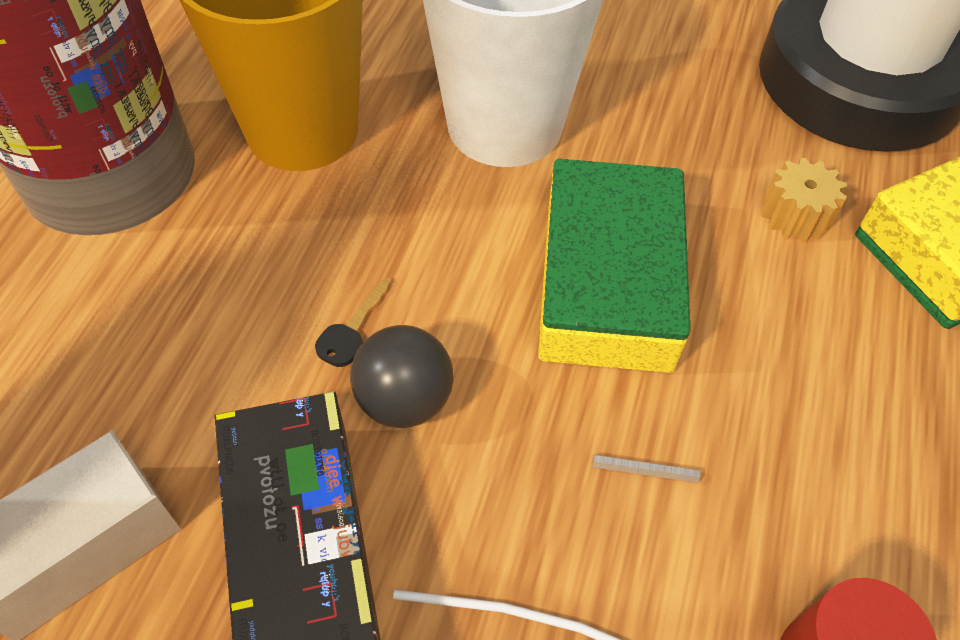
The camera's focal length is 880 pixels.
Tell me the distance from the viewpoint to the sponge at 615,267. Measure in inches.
15.1
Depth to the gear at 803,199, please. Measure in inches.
16.6
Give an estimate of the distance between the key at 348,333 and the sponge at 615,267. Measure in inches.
4.8
